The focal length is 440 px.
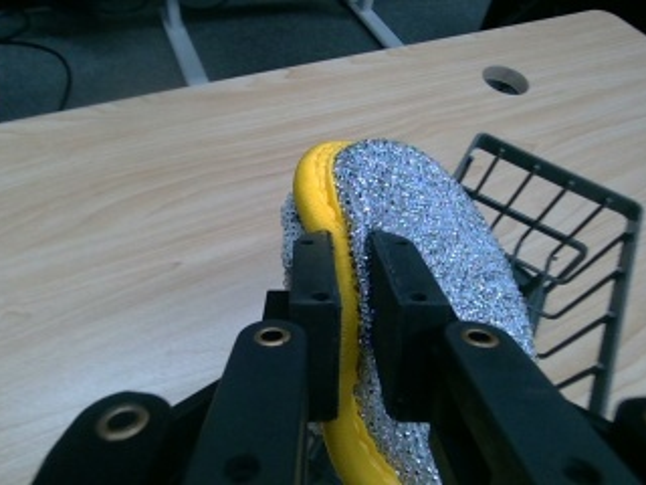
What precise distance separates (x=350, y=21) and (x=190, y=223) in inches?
62.90

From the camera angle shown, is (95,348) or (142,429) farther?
(95,348)

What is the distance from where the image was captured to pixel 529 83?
0.46 metres

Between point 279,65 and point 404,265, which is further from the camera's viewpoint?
point 279,65

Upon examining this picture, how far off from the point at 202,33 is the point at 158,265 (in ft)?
4.72

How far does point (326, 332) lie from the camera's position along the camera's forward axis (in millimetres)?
79

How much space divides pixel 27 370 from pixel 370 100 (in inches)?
13.39

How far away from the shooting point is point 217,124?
0.36 meters

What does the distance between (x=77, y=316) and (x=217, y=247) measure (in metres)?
0.09

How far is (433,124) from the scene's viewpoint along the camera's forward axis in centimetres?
40.3

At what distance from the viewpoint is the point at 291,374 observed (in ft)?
0.20

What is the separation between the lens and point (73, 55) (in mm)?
1339

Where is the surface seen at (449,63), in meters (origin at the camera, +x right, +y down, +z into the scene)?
(0.132, -0.187, 0.463)

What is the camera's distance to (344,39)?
158.3 cm

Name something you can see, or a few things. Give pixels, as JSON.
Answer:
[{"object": "basket", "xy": [576, 253]}, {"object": "sponge", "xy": [428, 203]}]

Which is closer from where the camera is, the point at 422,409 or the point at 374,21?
the point at 422,409

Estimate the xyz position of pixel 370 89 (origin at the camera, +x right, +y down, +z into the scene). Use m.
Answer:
(0.045, -0.145, 0.419)

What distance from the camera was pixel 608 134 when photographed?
1.409ft
